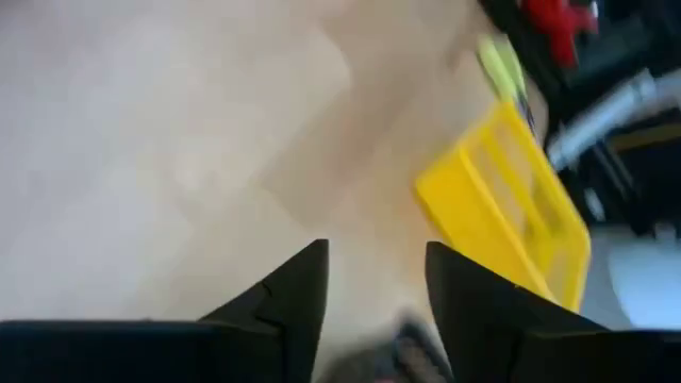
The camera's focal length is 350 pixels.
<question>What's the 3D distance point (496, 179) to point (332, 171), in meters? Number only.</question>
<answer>0.179</answer>
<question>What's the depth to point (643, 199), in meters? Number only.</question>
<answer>0.559</answer>
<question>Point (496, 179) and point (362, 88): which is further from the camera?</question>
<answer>point (496, 179)</answer>
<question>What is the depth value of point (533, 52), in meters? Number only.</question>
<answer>0.490</answer>
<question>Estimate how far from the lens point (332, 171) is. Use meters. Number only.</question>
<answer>0.228</answer>
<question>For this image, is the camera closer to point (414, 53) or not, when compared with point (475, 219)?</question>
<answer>No</answer>
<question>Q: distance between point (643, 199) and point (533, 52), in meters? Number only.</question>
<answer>0.313</answer>
